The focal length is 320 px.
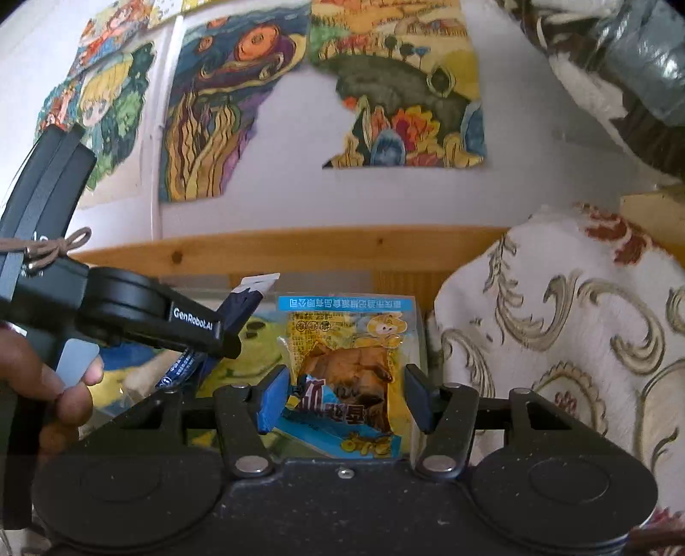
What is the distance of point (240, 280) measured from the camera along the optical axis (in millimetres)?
408

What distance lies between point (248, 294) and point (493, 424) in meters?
0.238

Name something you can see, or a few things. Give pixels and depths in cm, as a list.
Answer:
- yellow packet (352, 363): 14.0 cm

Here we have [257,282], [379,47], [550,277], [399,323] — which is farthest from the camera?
[379,47]

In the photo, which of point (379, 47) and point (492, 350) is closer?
point (492, 350)

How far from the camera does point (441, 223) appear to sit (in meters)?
0.430

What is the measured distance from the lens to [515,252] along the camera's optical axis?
25.4cm

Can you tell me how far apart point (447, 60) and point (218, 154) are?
0.389m

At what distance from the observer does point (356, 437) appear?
0.124 meters

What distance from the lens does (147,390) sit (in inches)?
7.96

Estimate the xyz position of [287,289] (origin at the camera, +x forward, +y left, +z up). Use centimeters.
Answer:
(40.3, 7.5, 0.7)

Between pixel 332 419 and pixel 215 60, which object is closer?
pixel 332 419

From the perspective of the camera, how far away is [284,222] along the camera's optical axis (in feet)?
1.488

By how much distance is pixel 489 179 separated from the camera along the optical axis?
410 mm

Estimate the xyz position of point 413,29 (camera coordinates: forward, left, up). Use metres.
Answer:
(0.373, -0.106, 0.423)

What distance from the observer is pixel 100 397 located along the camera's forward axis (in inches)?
8.57

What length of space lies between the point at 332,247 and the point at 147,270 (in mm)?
288

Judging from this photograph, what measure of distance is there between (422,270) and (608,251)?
22.6 centimetres
